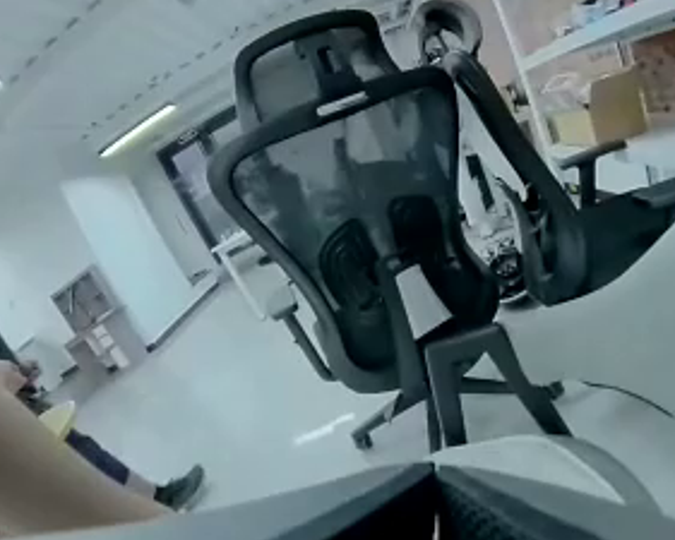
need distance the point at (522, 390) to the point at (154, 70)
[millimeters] I'd say 4749 millimeters.
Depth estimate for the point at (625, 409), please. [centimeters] Close to 76.8 centimeters.
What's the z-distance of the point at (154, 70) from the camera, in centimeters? I'd say 382.8 centimeters.
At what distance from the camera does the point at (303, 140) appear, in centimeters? Its depth is about 64.2 centimeters.
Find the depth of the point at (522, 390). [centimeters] It's 44.2 centimeters away.
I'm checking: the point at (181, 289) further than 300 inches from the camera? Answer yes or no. No
